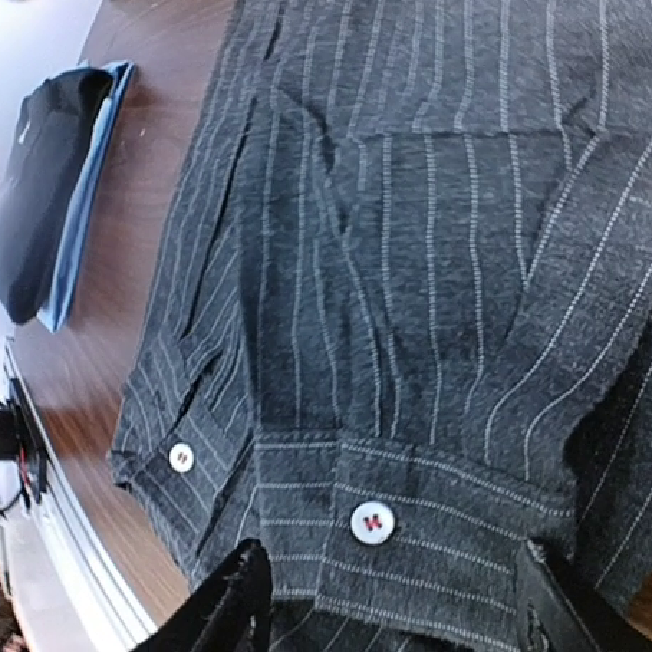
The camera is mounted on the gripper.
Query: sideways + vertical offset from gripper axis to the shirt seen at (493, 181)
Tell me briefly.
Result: Go 2.4 cm right and 6.9 cm up.
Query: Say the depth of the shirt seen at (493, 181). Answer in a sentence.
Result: From the viewpoint of this photo, the shirt is 11.2 cm away.
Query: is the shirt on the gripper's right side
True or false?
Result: true
